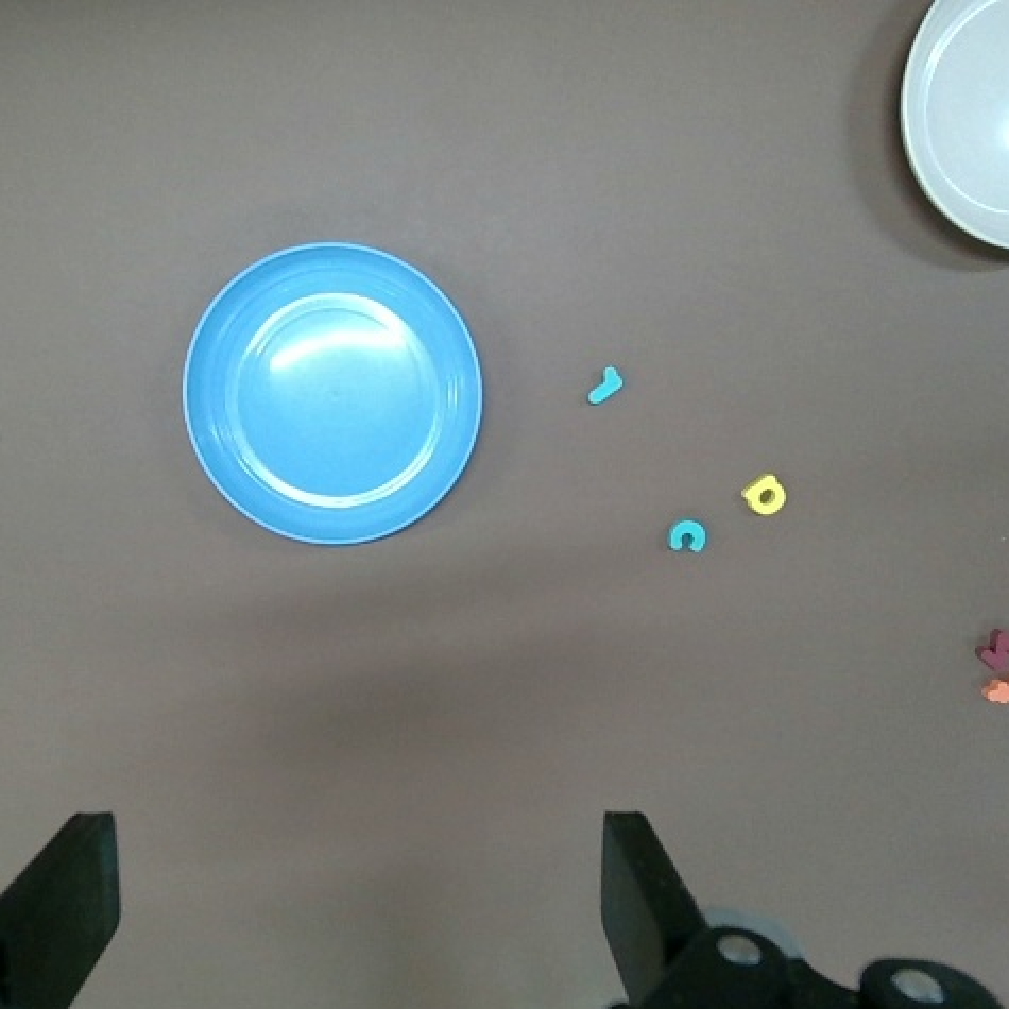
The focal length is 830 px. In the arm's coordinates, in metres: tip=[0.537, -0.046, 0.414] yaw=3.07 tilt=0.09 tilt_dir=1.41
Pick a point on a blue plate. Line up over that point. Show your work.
Blue plate: pixel (332, 394)
Where the gripper would land: (404, 503)
Gap right in the image ≈ -0.048 m
Gap up in the image ≈ 0.075 m
Image right, in the arm's axes = (cos(yaw), sin(yaw)) = (cos(3.07), sin(3.07)) = (-0.997, 0.072)
Image up, in the arm's axes = (-sin(yaw), cos(yaw)) = (-0.072, -0.997)
Move = gap right × image right + gap up × image up = -0.048 × (-0.997, 0.072) + 0.075 × (-0.072, -0.997) = (0.042, -0.078) m
Target = tip + move = (0.537, -0.046) + (0.042, -0.078) = (0.579, -0.124) m
Length of the move = √(0.042² + (-0.078)²) = 0.089 m
Lined up before moving (within 0.02 m)? 0.089 ≥ 0.02, so no
